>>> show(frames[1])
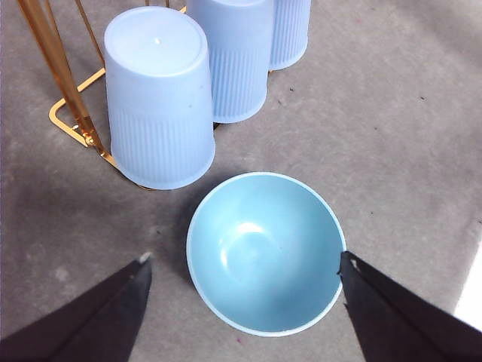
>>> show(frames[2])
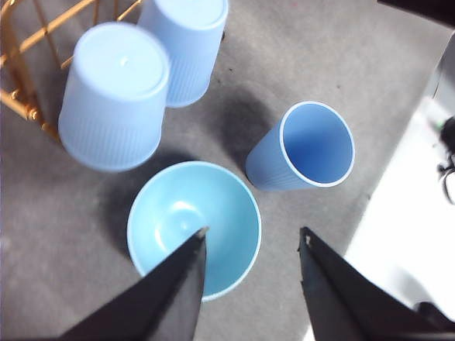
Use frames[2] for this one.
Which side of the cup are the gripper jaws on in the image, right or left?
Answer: left
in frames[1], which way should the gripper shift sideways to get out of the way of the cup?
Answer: right
